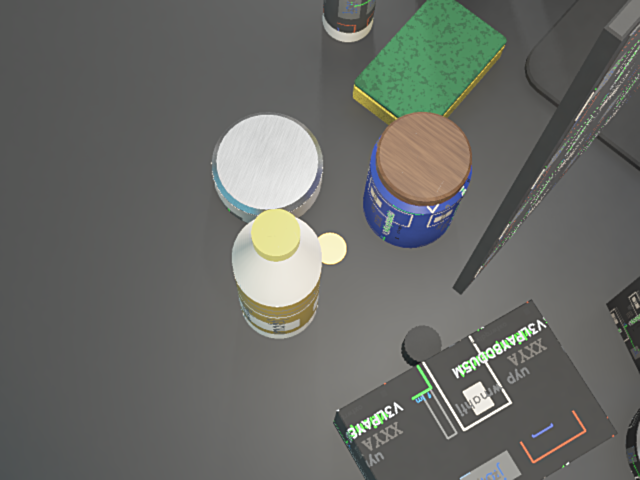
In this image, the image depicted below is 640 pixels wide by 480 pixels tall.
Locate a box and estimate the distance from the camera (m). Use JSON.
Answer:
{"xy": [479, 410], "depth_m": 0.717}

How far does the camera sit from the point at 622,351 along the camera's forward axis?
2.628 feet

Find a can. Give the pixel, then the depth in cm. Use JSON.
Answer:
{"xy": [267, 166], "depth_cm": 80.0}

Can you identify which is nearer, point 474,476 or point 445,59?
point 474,476

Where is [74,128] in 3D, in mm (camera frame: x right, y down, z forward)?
(-196, -89, 843)

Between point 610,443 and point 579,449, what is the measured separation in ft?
0.266

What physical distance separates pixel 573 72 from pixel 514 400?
292 mm

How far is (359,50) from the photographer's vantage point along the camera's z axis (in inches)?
34.23

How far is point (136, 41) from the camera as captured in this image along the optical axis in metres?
0.867

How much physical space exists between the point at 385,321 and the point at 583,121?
0.328 m

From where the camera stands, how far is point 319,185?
81.0 cm

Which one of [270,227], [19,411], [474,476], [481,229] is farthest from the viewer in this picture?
[481,229]

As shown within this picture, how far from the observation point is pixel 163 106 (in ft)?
2.790

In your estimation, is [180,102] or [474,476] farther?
[180,102]

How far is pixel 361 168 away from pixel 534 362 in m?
0.214

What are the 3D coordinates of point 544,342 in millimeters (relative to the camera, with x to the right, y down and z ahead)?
(156, 71, 732)

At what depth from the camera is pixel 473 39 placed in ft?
2.763

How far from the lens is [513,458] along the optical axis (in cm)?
70.8

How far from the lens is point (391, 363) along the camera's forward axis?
31.26 inches
